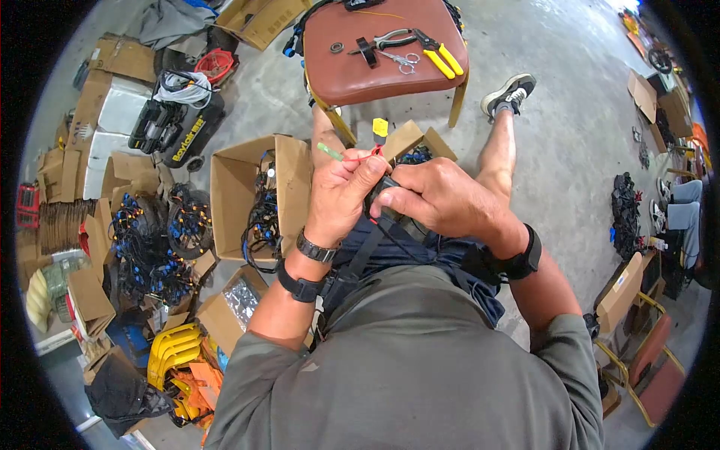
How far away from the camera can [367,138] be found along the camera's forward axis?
895mm

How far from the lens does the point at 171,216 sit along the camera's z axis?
3.298ft

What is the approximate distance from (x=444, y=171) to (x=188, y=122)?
122.1 cm

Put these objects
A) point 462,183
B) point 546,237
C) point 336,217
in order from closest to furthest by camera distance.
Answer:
point 462,183 < point 336,217 < point 546,237

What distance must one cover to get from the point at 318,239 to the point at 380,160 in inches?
4.39

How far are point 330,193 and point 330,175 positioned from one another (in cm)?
2.0

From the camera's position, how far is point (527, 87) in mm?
571

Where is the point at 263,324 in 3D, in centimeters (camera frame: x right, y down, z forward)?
(-15.0, 14.0, 29.3)

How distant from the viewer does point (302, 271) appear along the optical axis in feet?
0.90

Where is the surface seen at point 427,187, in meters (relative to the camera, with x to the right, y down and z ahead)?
(0.060, -0.040, 0.215)

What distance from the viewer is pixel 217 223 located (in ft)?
2.48

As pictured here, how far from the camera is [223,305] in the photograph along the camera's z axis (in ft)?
3.58

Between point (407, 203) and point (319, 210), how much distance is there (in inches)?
3.71

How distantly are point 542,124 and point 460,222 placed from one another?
0.95 metres

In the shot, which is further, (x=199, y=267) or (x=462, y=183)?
(x=199, y=267)

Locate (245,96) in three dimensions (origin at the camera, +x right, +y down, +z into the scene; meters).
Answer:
(-0.650, -0.713, 0.966)

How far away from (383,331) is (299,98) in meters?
1.04

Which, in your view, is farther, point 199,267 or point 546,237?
point 199,267

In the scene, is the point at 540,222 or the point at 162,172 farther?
the point at 162,172

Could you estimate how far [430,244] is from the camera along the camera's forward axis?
54.6 cm

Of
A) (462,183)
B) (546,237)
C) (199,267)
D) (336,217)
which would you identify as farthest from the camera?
(199,267)

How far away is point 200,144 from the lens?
104.9cm

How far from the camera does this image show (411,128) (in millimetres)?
726
